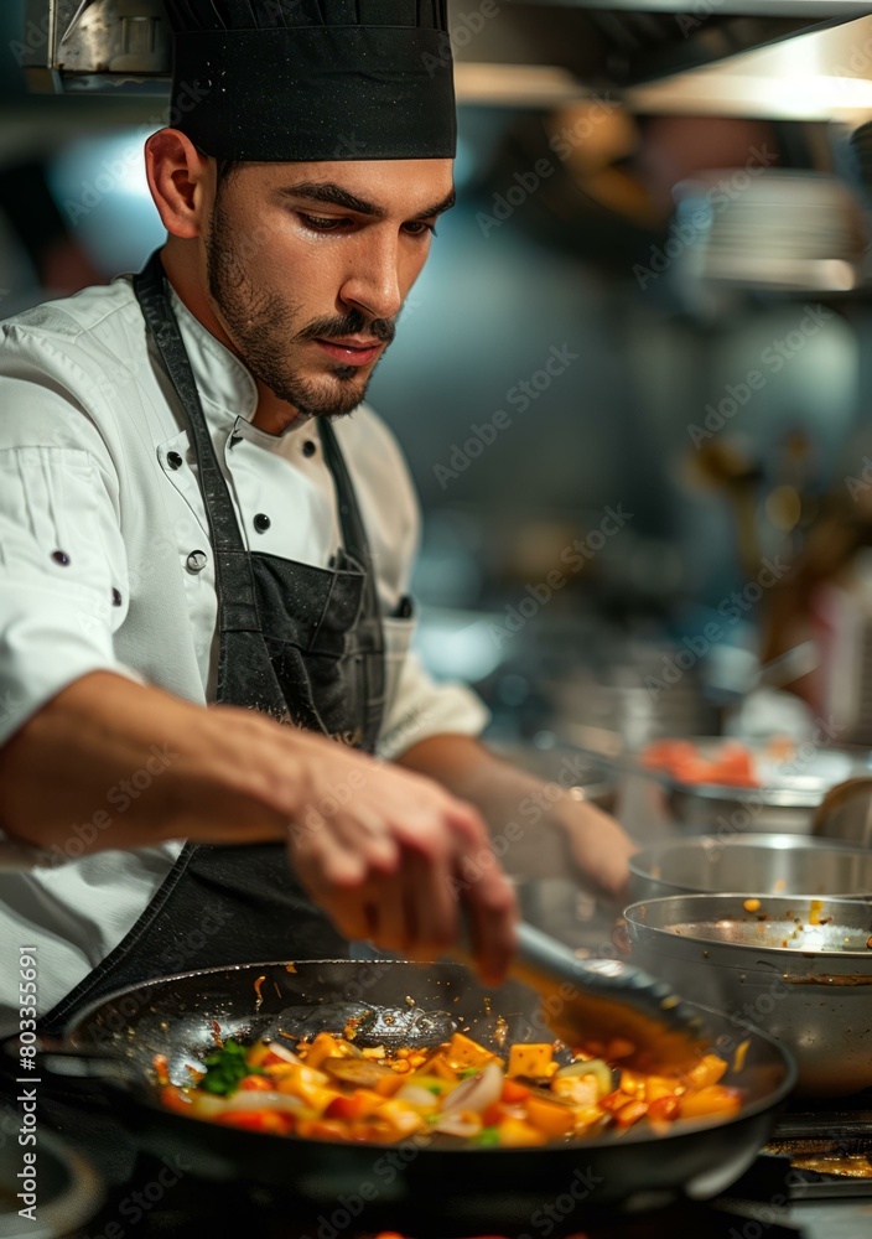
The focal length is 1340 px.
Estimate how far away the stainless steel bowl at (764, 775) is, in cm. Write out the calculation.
Endpoints: (640, 762), (871, 767)
Physical span ≈ 31.0 cm
Span in pixels = √((871 − 640)² + (767 − 762)²) = 231 px
Distance from the camera = focal length × physical span ÷ span in pixels = 1340 × 31.0 ÷ 231 = 179.8 cm
